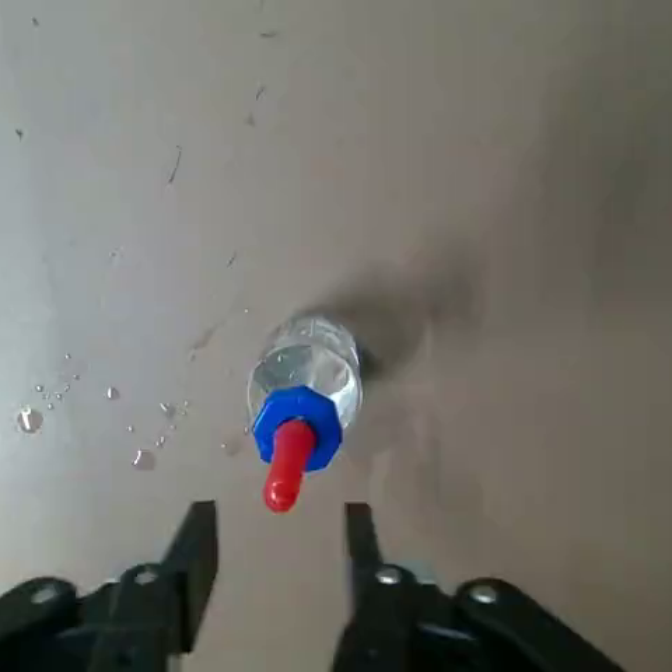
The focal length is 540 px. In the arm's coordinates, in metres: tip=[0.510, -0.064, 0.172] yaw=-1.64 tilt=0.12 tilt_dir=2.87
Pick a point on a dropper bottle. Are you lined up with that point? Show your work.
Dropper bottle: pixel (304, 394)
Going straight down, the gripper lands at: (290, 476)
Gap right in the image ≈ 0.004 m
Gap up in the image ≈ 0.017 m
Image right, in the arm's axes = (cos(yaw), sin(yaw)) = (cos(-1.64), sin(-1.64)) = (-0.069, -0.998)
Image up, in the arm's axes = (-sin(yaw), cos(yaw)) = (0.998, -0.069)
Move = gap right × image right + gap up × image up = 0.004 × (-0.069, -0.998) + 0.017 × (0.998, -0.069) = (0.017, -0.005) m
Goal = tip + move = (0.510, -0.064) + (0.017, -0.005) = (0.527, -0.069) m
Distance to move = √(0.017² + (-0.005)²) = 0.018 m
Lined up (within 0.02 m)? 0.018 < 0.02, so yes
